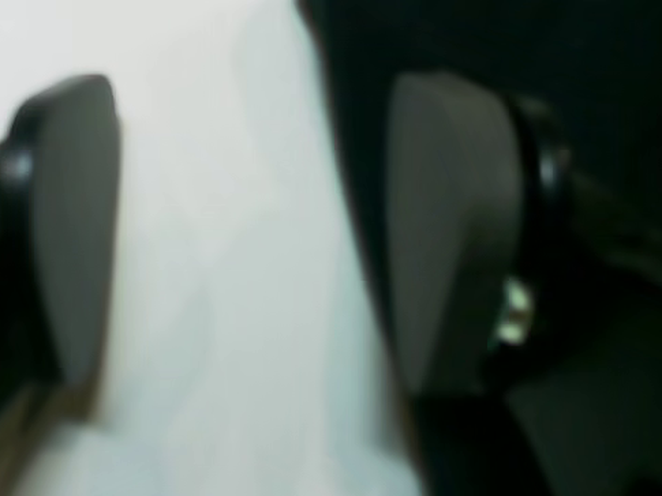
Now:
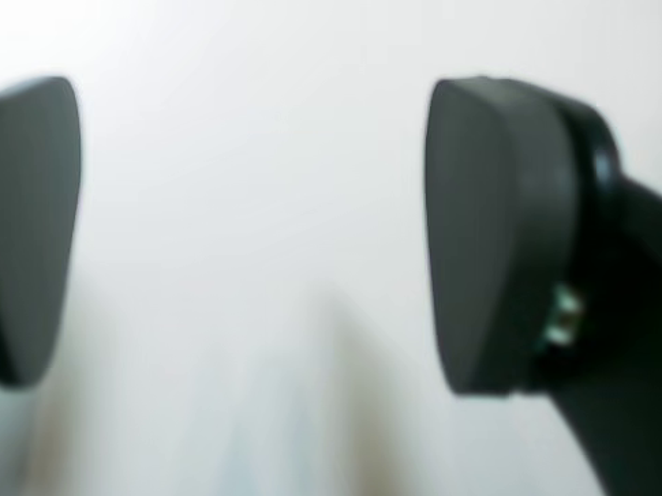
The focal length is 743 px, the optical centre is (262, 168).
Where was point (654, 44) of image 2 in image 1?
out of view
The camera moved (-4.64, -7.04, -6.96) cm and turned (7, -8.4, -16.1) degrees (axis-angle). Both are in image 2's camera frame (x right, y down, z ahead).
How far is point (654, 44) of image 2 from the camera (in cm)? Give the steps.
Match in image 1: out of view, so can't triangulate
Depth by eye ~ 22.0 cm
